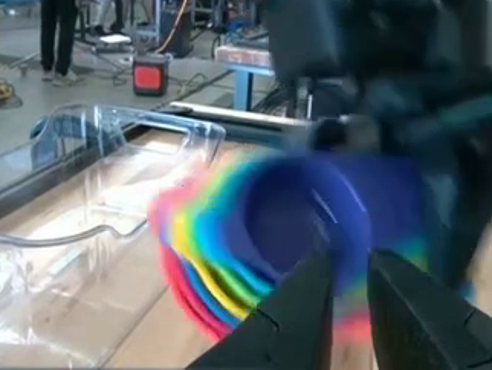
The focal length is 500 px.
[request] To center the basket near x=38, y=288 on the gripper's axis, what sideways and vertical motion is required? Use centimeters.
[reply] left by 22.4 cm and down by 15.3 cm
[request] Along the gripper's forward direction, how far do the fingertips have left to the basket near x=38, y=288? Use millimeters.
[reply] 239 mm
